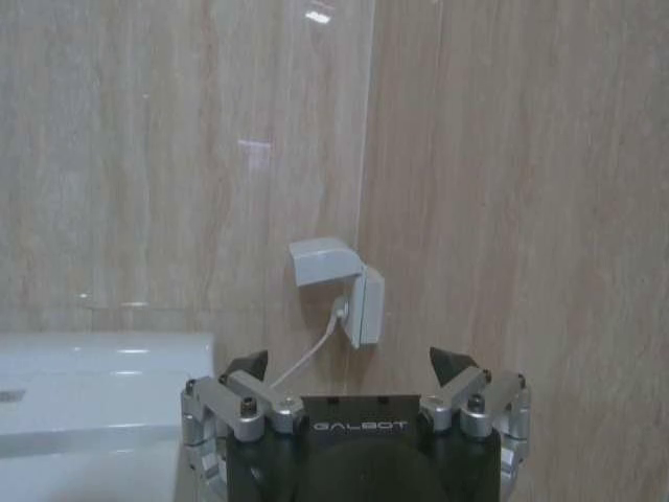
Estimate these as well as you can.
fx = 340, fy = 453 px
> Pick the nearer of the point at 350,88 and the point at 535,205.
The point at 535,205.
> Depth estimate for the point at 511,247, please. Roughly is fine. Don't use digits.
Twenty-six centimetres.
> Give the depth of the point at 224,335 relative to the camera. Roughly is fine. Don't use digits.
Fifty-five centimetres.
